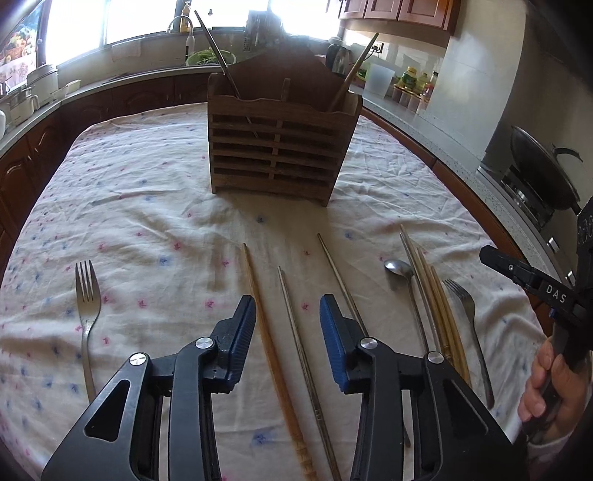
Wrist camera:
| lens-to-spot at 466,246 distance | 27.2 centimeters |
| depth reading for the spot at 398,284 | 21.0 centimeters |
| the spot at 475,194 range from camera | 38.2 centimeters |
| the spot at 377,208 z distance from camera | 29.0 centimeters |
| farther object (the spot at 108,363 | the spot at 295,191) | The spot at 295,191 |
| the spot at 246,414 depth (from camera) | 11.7 centimeters |
